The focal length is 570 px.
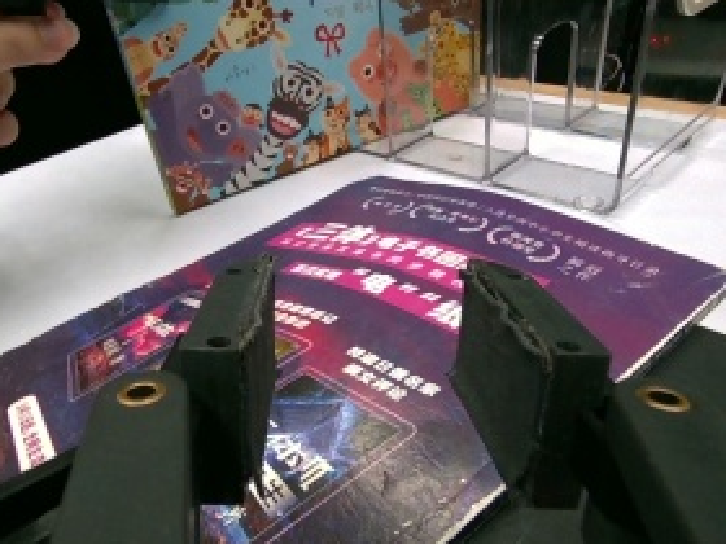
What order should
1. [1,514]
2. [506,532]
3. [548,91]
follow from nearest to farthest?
1. [1,514]
2. [506,532]
3. [548,91]

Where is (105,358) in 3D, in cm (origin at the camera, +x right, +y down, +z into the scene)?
(-9.8, 3.3, 20.7)

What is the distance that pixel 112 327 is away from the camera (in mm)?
226

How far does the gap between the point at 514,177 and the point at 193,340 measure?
31.6 cm

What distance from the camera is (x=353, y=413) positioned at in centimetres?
15.5

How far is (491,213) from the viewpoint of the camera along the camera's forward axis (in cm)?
24.0

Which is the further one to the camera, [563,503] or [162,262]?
[162,262]

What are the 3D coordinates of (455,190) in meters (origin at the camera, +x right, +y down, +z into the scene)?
(0.042, -0.037, 0.264)

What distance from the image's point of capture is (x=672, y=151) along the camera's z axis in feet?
1.173

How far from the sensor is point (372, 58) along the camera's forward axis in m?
0.399

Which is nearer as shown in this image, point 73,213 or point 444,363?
point 444,363

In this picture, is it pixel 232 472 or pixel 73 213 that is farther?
pixel 73 213

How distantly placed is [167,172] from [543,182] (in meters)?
0.234

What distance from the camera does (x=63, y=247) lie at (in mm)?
354

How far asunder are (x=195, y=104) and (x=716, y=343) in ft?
0.979

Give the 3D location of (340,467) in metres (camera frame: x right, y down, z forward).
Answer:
(-0.006, 0.049, 0.141)

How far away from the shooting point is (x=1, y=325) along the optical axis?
0.943 feet

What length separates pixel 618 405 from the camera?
71 mm

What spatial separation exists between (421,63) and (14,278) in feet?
1.005

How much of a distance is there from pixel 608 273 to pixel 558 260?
1.7 cm

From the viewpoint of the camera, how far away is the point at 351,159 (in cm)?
41.9

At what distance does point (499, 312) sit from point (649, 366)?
0.325 ft

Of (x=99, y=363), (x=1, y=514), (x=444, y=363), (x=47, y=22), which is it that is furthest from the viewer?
(x=47, y=22)
